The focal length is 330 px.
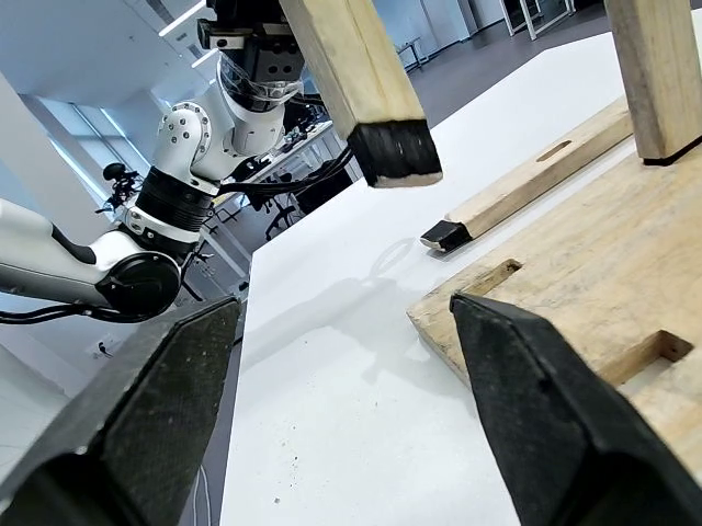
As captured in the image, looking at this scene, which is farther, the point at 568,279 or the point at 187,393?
the point at 568,279

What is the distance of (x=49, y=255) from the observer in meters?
0.281

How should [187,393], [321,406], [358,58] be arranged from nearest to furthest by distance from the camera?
[187,393]
[358,58]
[321,406]

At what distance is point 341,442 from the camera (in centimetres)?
21.6

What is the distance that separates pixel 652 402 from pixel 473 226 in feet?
0.624

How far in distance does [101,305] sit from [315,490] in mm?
263

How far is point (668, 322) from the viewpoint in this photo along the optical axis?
0.433ft

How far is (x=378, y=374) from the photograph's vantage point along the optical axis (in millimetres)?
243

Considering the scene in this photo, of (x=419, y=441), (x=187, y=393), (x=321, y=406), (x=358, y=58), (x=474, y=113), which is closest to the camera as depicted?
(x=187, y=393)

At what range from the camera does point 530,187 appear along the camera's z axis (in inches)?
10.96

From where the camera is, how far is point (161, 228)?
327mm

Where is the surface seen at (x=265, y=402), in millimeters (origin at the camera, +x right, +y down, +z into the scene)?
(-72, 105, 296)

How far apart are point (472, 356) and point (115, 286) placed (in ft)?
1.087

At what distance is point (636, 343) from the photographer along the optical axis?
0.133 m

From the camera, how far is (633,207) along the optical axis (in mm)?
188

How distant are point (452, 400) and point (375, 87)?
16.8 centimetres

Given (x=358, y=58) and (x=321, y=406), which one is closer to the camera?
(x=358, y=58)

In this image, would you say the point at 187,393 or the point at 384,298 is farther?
the point at 384,298

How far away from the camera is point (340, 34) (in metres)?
0.145

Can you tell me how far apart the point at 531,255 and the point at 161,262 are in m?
0.318

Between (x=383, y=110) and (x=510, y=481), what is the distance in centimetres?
13.9

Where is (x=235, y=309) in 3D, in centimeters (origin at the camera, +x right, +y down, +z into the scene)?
(-3.2, 0.7, 9.5)

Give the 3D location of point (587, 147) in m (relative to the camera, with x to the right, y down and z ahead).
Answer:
(0.201, -0.115, 0.279)
